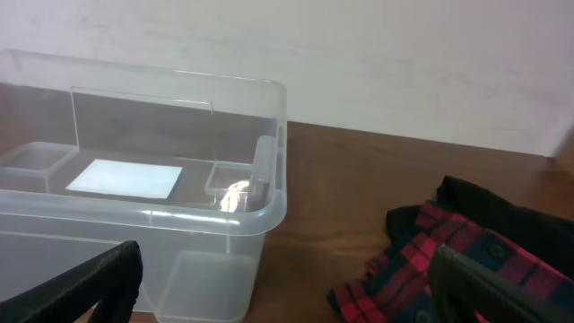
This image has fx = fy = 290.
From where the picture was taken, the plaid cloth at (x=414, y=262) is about 10.0 inches away.
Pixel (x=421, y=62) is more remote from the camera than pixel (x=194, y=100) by 6.2 inches.
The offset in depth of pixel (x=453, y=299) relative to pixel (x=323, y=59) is -18.1 inches.
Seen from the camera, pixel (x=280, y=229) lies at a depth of 13.5 inches.
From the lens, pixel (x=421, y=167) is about 20.4 inches away.
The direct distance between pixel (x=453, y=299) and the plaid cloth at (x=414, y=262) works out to 7.5 inches.
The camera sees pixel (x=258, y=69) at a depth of 21.7 inches.
